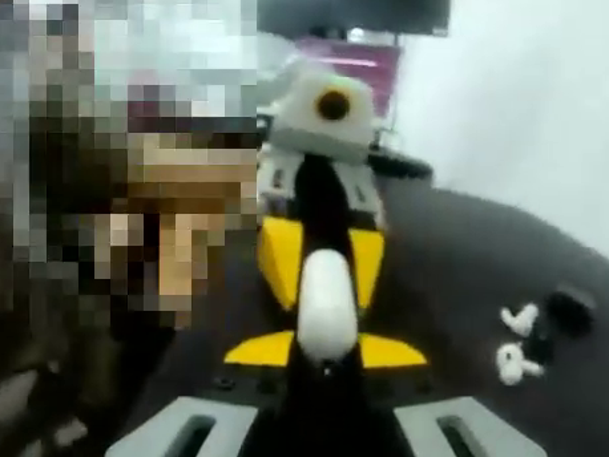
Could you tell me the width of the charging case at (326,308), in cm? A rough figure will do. About 2 cm.
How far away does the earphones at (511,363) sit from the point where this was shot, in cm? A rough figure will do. It's roughly 10 cm from the lens.
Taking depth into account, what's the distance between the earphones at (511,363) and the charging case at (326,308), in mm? Roughly 103 mm in a straight line.
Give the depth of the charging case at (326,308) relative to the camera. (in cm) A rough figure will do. Its depth is about 11 cm.
